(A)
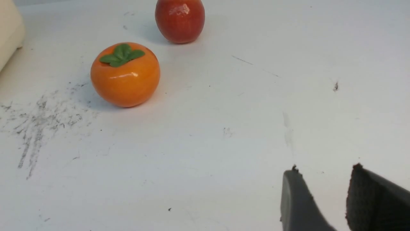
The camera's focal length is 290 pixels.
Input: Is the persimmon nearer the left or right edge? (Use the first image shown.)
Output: left
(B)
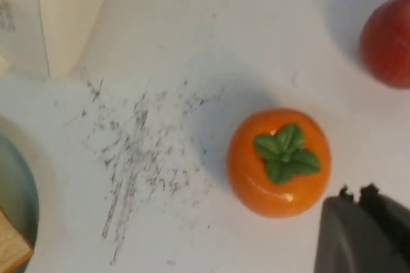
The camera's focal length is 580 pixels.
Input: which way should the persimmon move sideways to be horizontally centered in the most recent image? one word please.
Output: left
